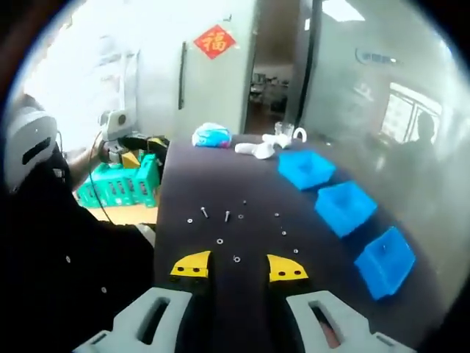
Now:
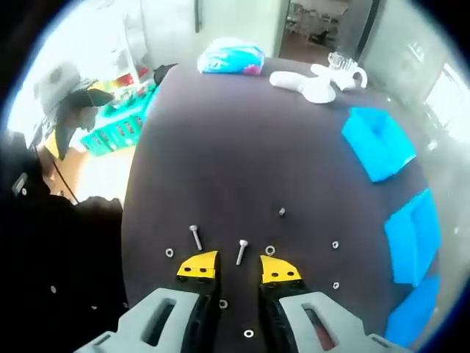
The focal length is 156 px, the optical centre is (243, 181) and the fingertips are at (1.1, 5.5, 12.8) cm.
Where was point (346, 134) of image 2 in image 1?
[280, 170]
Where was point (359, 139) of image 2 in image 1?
[287, 170]
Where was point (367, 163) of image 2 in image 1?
[295, 181]
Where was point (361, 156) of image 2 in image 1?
[291, 179]
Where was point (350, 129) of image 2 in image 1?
[281, 166]
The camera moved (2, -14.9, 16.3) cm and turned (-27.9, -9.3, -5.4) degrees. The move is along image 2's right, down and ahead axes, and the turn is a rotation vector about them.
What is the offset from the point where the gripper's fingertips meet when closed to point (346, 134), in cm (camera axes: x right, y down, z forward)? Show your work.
Match in image 1: (280, 170)
Lens distortion: too large to triangulate
Estimated depth ≈ 21.4 cm
Right of the camera ≈ 17.6 cm
Down from the camera ≈ -7.9 cm
Offset = (right, down, depth) − fingertips = (17.6, -7.9, 21.4) − (1.1, 5.5, 12.8) = (16.5, -13.4, 8.6) cm
Between the fingers? no
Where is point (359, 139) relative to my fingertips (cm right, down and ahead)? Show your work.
Match in image 1: (287, 170)
Lens distortion: too large to triangulate
Estimated depth ≈ 19.3 cm
Right of the camera ≈ 18.7 cm
Down from the camera ≈ -6.8 cm
Offset = (right, down, depth) − fingertips = (18.7, -6.8, 19.3) − (1.1, 5.5, 12.8) = (17.6, -12.3, 6.5) cm
Between the fingers? no
